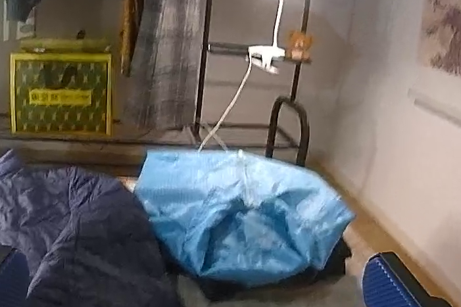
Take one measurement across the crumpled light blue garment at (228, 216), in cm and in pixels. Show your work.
Actual size ≈ 31.7 cm
Edge pixels: (143, 207), (344, 230)
Apparent size = √((344 - 143)² + (230 - 207)²) = 202 px
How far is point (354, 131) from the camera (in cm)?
167.9
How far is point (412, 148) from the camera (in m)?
1.266
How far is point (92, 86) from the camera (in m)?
1.246
